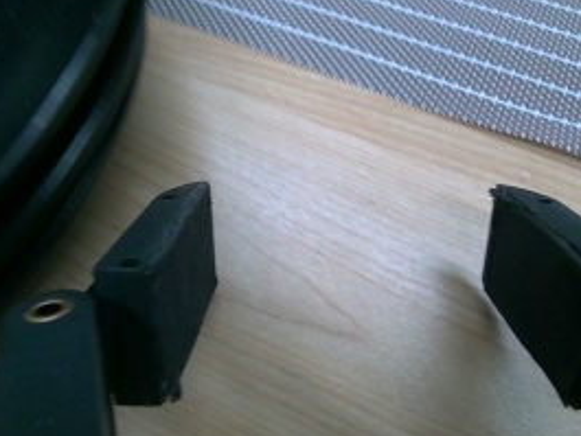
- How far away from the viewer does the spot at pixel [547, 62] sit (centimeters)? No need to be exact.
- 14 centimeters
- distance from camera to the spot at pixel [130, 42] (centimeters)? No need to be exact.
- 10 centimeters
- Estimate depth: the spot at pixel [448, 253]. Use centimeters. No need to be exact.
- 11 centimeters
